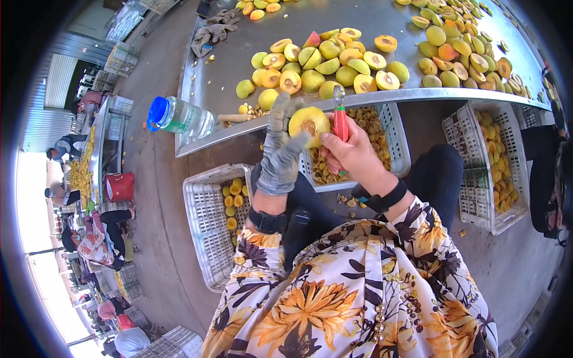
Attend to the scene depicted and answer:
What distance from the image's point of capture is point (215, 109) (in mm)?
504

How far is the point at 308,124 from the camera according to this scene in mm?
274

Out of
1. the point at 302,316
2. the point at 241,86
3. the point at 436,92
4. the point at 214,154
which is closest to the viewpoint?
the point at 302,316

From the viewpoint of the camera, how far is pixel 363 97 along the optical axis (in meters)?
0.343

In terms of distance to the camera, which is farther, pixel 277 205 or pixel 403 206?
pixel 277 205

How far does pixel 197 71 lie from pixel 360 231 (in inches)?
30.43

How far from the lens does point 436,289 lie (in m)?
0.164

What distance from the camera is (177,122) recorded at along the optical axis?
0.478 m

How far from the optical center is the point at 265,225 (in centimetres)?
29.3

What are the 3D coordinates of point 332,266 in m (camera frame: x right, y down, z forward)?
(0.055, 0.121, 0.248)

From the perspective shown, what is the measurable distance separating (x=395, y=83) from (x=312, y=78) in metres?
0.203

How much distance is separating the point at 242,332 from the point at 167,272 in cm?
151.4

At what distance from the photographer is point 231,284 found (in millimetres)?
272

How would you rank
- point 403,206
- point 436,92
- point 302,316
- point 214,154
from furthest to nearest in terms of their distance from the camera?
point 214,154, point 436,92, point 403,206, point 302,316

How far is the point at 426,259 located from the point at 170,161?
4.687 feet

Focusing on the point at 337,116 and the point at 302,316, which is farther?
the point at 337,116

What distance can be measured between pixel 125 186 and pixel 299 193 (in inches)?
71.13

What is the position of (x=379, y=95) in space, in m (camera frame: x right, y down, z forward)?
(0.180, -0.191, 0.329)

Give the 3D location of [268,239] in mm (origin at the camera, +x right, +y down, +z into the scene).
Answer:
(-46, 95, 305)

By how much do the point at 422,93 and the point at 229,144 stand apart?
0.953m

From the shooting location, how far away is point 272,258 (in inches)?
12.58

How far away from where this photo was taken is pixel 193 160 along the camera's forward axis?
102.6cm

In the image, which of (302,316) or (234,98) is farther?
(234,98)
